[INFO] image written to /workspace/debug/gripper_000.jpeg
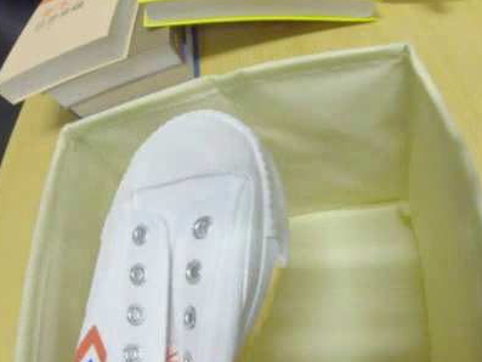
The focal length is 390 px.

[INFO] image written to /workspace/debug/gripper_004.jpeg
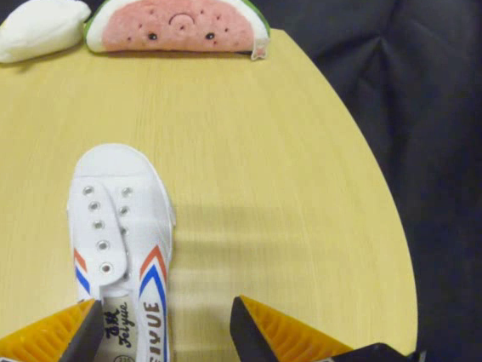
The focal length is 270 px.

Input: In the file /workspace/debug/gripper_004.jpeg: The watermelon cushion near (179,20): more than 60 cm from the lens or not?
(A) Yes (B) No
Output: (B) No
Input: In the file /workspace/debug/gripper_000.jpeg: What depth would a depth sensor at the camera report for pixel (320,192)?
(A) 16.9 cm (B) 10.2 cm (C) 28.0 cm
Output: (C) 28.0 cm
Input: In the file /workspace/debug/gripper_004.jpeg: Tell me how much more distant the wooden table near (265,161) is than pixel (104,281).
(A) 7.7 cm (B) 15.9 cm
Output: (B) 15.9 cm
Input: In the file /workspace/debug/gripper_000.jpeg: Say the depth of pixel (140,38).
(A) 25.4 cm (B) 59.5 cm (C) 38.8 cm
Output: (C) 38.8 cm
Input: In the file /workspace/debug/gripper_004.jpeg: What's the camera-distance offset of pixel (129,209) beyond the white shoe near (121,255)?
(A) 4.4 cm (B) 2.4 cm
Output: (B) 2.4 cm
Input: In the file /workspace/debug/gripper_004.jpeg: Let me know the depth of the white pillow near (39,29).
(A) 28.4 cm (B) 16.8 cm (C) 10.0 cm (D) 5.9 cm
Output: (A) 28.4 cm
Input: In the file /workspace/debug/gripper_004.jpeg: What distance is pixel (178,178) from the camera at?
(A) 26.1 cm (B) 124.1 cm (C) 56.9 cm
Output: (A) 26.1 cm
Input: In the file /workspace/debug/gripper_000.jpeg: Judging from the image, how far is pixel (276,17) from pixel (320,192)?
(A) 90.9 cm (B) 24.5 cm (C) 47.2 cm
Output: (B) 24.5 cm
